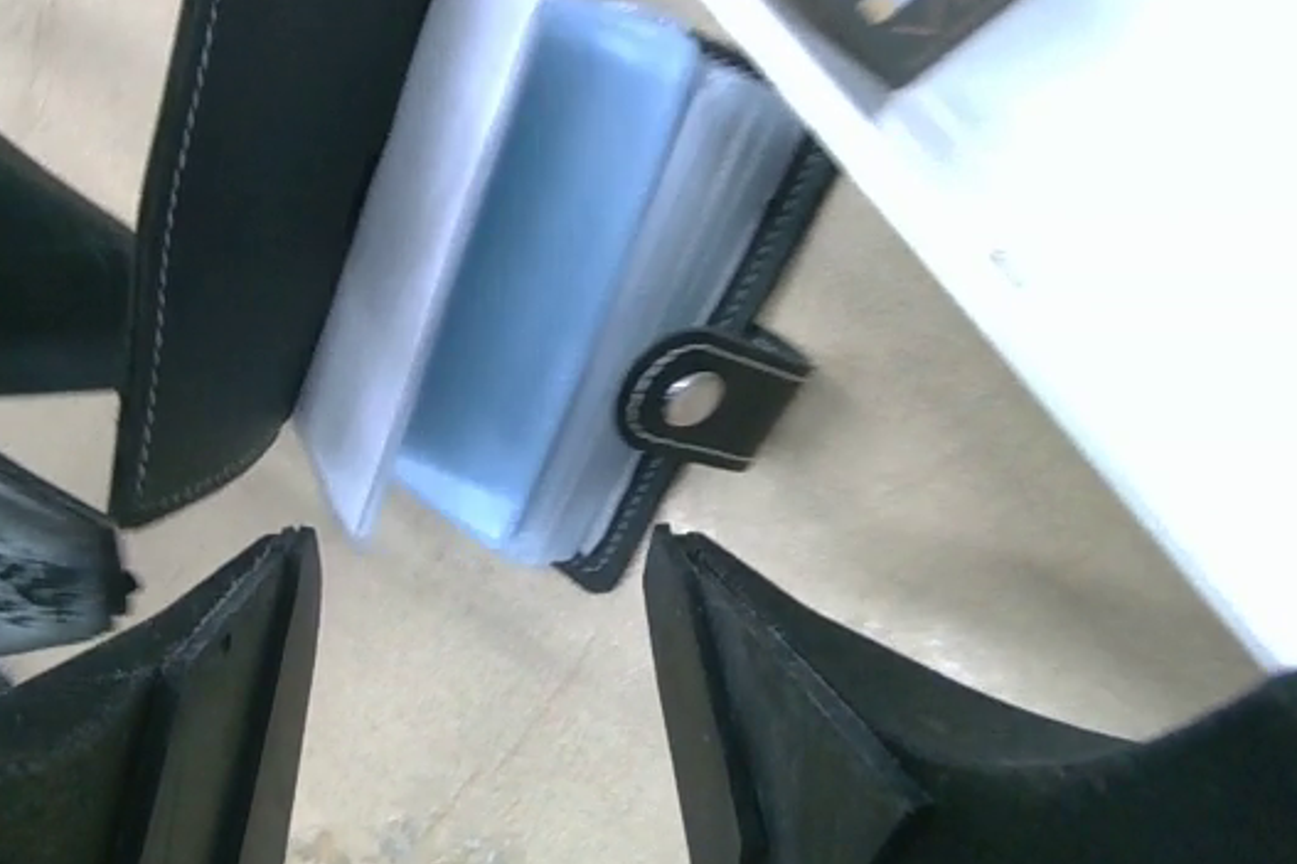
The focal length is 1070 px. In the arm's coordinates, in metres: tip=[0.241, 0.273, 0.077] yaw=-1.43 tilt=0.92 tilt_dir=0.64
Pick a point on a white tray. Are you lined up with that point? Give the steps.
White tray: pixel (1209, 289)
Where the gripper would land, going straight down: (668, 524)
Gap right in the image ≈ 0.087 m
Gap up in the image ≈ 0.041 m
Image right, in the arm's axes = (cos(yaw), sin(yaw)) = (cos(-1.43), sin(-1.43)) = (0.140, -0.990)
Image up, in the arm's axes = (-sin(yaw), cos(yaw)) = (0.990, 0.140)
Move = gap right × image right + gap up × image up = 0.087 × (0.140, -0.990) + 0.041 × (0.990, 0.140) = (0.053, -0.080) m
Goal = tip + move = (0.241, 0.273) + (0.053, -0.080) = (0.294, 0.193) m
Length of the move = √(0.053² + (-0.080)²) = 0.096 m
Lined up (within 0.02 m)? 0.096 ≥ 0.02, so no
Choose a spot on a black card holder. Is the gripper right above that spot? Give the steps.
Black card holder: pixel (249, 190)
Where the gripper would land, going straight down: (668, 524)
Gap right in the image ≈ -0.034 m
Gap up in the image ≈ 0.056 m
Image right, in the arm's axes = (cos(yaw), sin(yaw)) = (cos(-1.43), sin(-1.43)) = (0.140, -0.990)
Image up, in the arm's axes = (-sin(yaw), cos(yaw)) = (0.990, 0.140)
Move = gap right × image right + gap up × image up = -0.034 × (0.140, -0.990) + 0.056 × (0.990, 0.140) = (0.051, 0.042) m
Goal = tip + move = (0.241, 0.273) + (0.051, 0.042) = (0.292, 0.315) m
Length of the move = √(0.051² + 0.042²) = 0.066 m
Lined up (within 0.02 m)? 0.066 ≥ 0.02, so no
